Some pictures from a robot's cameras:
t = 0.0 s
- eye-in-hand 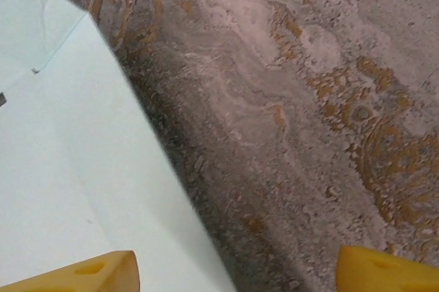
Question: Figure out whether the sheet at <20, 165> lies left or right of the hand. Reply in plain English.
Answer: My answer: left.

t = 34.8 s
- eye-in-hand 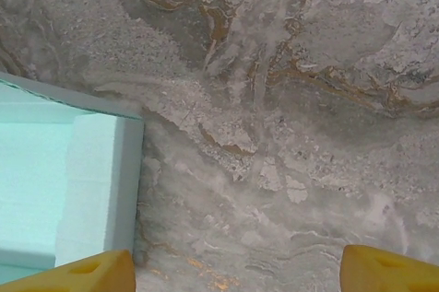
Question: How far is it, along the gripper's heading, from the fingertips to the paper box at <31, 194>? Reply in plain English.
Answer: The paper box at <31, 194> is 13.2 centimetres ahead.

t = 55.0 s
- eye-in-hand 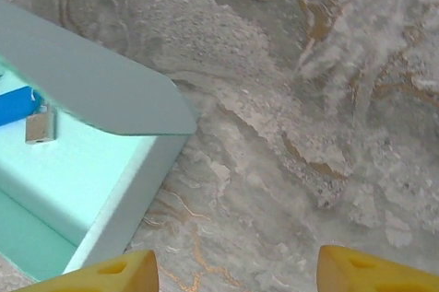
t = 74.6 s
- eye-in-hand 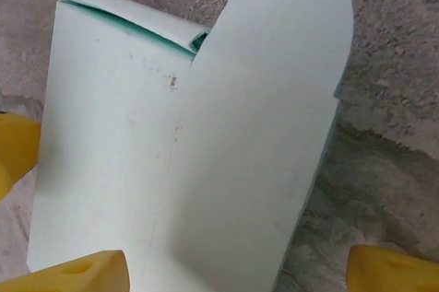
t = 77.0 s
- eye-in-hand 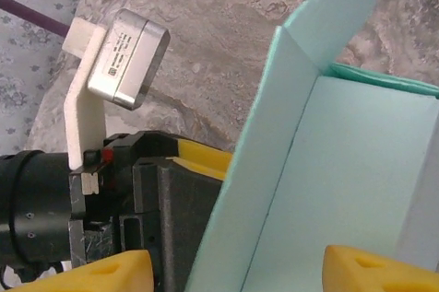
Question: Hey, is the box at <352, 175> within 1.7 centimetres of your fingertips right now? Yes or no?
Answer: no

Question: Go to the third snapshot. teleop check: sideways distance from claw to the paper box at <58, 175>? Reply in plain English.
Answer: Best guess: 10.7 centimetres left.

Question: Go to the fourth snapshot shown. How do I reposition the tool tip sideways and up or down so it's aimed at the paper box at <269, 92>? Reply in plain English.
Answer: Shift 0.8 centimetres right and 4.1 centimetres up.

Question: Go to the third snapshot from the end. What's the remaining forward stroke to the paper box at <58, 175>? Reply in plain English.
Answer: I'd say 11.5 centimetres.

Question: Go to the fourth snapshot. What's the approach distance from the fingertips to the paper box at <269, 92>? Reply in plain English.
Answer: I'd say 1.7 centimetres.

